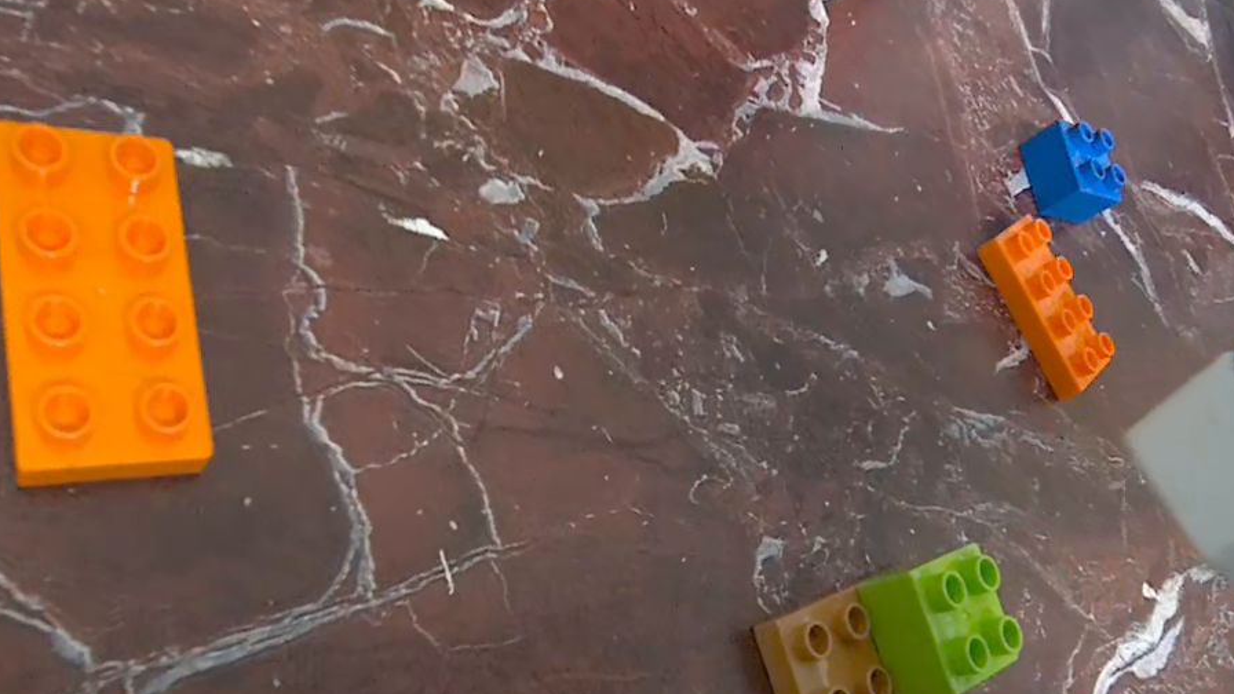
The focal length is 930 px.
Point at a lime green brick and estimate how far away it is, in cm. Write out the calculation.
Position in the image: (944, 627)
Opposite edges: (878, 651), (999, 606)
Apparent span = √((999 - 878)² + (651 - 606)²) = 129 px
Physical span ≈ 3.6 cm
Depth = focal length × physical span / apparent span = 930 × 3.6 / 129 = 26.0 cm
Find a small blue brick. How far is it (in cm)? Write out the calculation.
Position in the image: (1073, 179)
Opposite edges: (1025, 168), (1126, 179)
Apparent span = √((1126 - 1025)² + (179 - 168)²) = 102 px
Physical span ≈ 4.0 cm
Depth = focal length × physical span / apparent span = 930 × 4.0 / 102 = 36.5 cm
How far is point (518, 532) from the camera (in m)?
0.215
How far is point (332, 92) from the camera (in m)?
0.223
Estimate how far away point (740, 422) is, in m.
0.265
